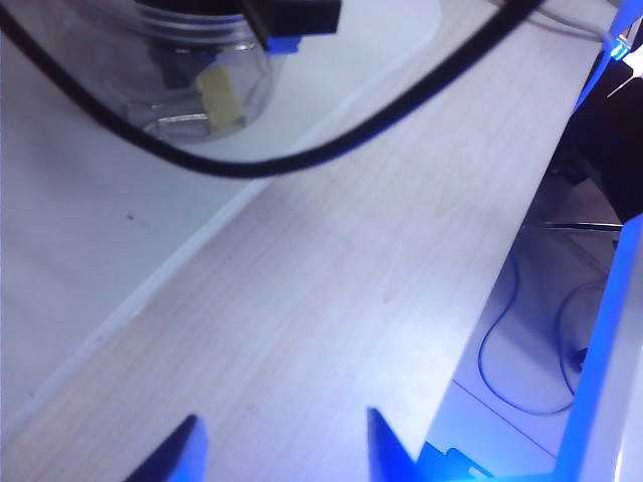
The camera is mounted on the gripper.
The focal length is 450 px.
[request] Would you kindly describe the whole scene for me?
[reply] A pale wood-grain surface fills the middle of the view, with a light-coloured board or mat on the left and a clear container standing on it. A thick black cable curves across the top, and thinner cables and blue-lit items are visible on the right. Two blurry gripper tips show at the bottom edge.
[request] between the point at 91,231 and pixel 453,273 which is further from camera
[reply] Pixel 453,273 is further.
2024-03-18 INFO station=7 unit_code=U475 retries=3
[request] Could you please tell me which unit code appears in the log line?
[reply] U475
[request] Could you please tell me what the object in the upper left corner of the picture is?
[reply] A clear plastic container
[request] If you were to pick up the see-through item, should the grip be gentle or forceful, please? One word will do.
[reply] Gentle
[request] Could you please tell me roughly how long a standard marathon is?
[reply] About 42.2 kilometres
